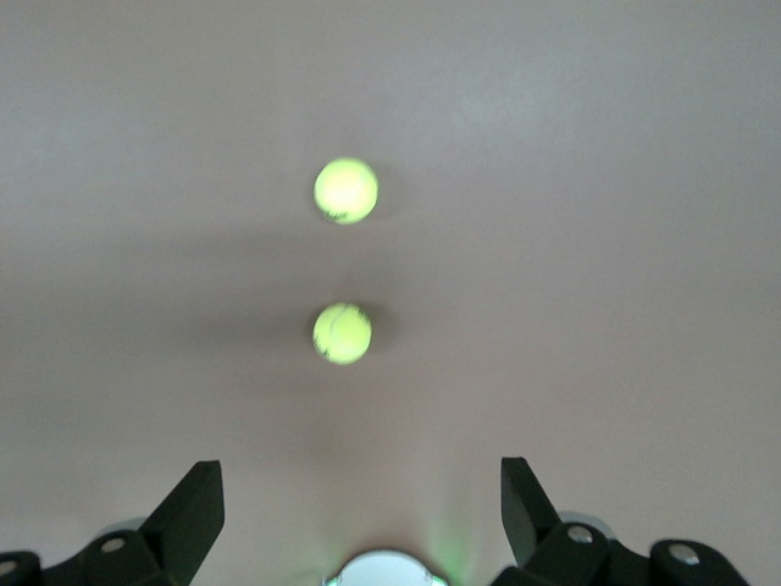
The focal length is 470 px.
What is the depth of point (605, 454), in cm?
64.6
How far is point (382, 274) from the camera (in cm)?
58.0
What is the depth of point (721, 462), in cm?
64.5
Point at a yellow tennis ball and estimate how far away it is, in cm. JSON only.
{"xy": [343, 326], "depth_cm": 54.3}
